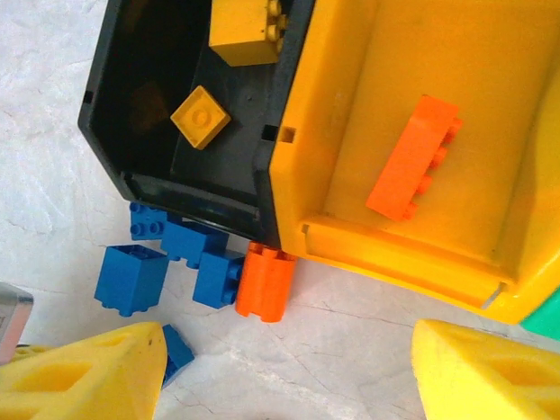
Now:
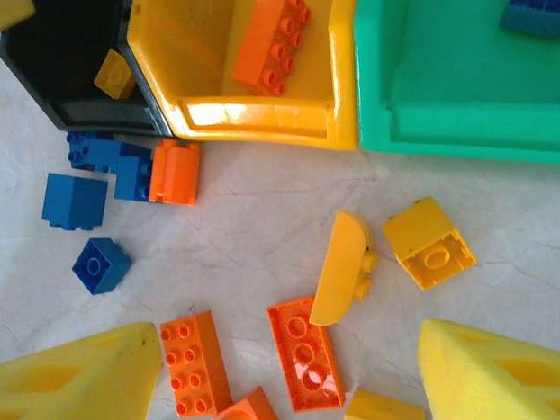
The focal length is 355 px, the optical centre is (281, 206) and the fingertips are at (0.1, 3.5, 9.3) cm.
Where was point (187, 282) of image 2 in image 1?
[261, 394]
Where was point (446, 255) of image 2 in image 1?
out of view
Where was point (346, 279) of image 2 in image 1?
out of view
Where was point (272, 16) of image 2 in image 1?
[429, 144]
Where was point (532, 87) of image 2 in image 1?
out of view
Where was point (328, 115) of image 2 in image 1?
[502, 295]
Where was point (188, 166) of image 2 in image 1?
[285, 280]
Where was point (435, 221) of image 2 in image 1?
out of view
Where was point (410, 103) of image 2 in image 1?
out of view
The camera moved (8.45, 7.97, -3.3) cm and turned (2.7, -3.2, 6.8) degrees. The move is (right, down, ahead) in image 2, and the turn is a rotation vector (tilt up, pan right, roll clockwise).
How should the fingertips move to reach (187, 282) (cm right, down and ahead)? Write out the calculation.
Match in image 1: (261, 394)
Lens distortion: small
Without the rotation = (261, 394) rotated by (-2.7, 3.2, -6.8) degrees = (305, 416)
Parallax in y = 416 - 282 = 134 px
Pixels from centre = 416 - 206 = 210 px
Depth = (focal length * move down - pixels from centre * move ahead) / parallax = (355 * 7.97 - 210 * (-3.3)) / 134 = (2829.35 - (-693)) / 134 = 3522.35 / 134 = 26.3 cm
Right of the camera = (x - centre x) * depth / focal length = (187 - 281) * 26.3 / 355 = -7.0 cm
Down from the camera = (y - centre y) * depth / focal length = (282 - 206) * 26.3 / 355 = 5.6 cm
From the fingertips = (right, down, depth) - fingertips = (-7.0, 5.6, 26.3) - (0.1, 3.5, 9.3) = (-7.1, 2.1, 17.0) cm
Would closing now pinch that exact spot? no
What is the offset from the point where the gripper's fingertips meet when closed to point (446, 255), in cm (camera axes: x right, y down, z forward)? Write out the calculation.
Match in image 1: out of view, so can't triangulate
Depth ~ 18.0 cm
Right of the camera = (x - centre x) * depth / focal length = (446 - 281) * 18.0 / 355 = 8.4 cm
Down from the camera = (y - centre y) * depth / focal length = (255 - 206) * 18.0 / 355 = 2.5 cm
From the fingertips = (right, down, depth) - fingertips = (8.4, 2.5, 18.0) - (0.1, 3.5, 9.3) = (8.3, -1.0, 8.7) cm
Would closing now pinch that exact spot? no
